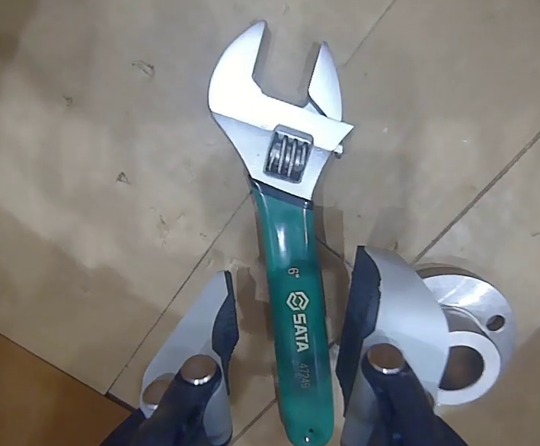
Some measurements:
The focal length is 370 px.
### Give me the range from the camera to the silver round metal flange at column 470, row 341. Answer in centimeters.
10

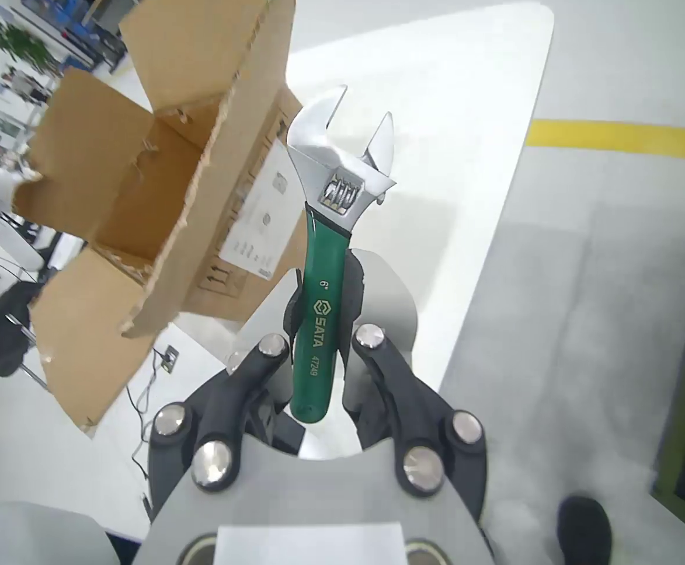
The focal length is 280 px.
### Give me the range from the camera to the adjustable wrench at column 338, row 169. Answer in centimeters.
11

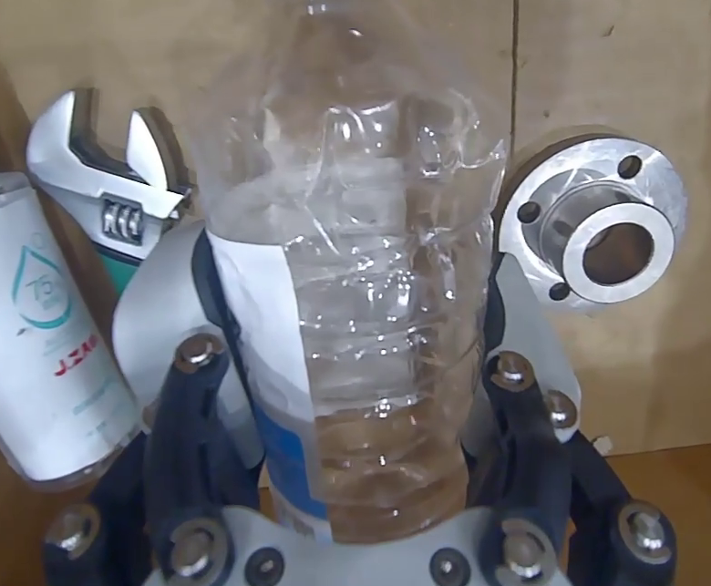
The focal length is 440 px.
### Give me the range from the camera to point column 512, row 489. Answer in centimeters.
7

